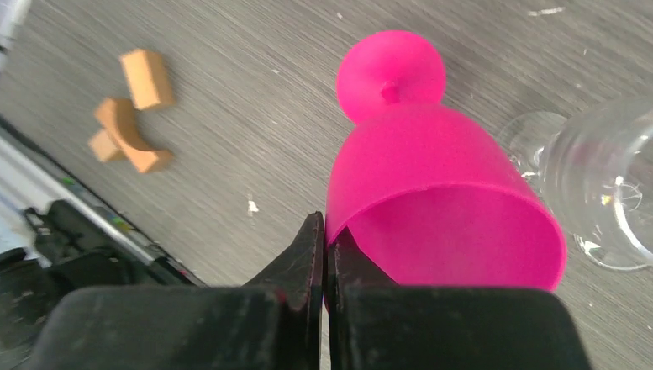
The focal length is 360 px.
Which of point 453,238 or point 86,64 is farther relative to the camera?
point 86,64

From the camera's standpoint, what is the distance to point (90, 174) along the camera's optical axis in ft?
1.283

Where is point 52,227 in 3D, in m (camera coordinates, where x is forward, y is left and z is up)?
(0.401, 0.300, -0.046)

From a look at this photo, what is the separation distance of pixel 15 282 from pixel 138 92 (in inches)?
7.08

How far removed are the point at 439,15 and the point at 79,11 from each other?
35.0 centimetres

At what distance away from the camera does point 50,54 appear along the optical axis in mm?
381

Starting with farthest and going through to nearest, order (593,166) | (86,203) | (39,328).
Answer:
(86,203), (39,328), (593,166)

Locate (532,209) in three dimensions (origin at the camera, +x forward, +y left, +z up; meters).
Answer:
(0.117, -0.067, -0.008)

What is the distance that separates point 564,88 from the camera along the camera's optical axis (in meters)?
0.273

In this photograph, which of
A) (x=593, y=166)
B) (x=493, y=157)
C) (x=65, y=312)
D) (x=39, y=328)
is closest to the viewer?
(x=65, y=312)

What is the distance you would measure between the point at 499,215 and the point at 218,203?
281 millimetres

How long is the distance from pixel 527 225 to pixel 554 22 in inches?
8.89

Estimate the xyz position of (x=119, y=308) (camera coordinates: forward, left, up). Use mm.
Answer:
(33, 19, -11)

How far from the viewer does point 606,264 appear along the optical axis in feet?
0.931

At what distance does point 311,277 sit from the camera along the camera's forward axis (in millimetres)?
82

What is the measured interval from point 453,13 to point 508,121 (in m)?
0.097

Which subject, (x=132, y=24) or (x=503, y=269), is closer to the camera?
(x=503, y=269)

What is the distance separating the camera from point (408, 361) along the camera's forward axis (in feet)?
0.098

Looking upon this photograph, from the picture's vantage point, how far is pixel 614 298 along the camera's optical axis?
286 mm

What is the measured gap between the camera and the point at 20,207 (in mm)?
416

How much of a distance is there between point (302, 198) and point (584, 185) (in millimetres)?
233

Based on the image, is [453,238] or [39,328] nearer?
[453,238]

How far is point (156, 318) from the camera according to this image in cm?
3.2
